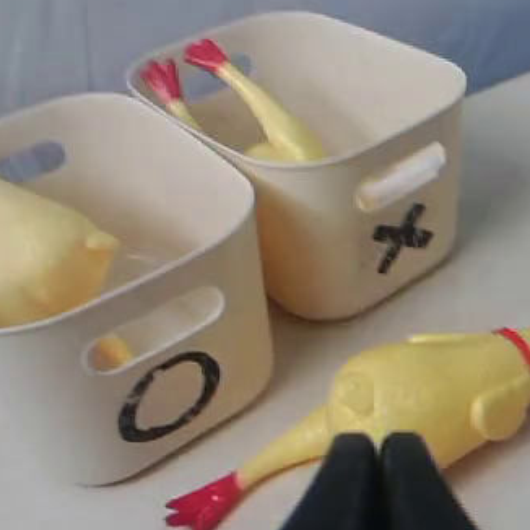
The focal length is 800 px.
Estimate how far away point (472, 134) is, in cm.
77.6
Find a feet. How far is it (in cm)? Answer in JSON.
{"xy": [199, 511], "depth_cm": 46.3}
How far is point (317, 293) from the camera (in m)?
0.555
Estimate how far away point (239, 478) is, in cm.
47.3
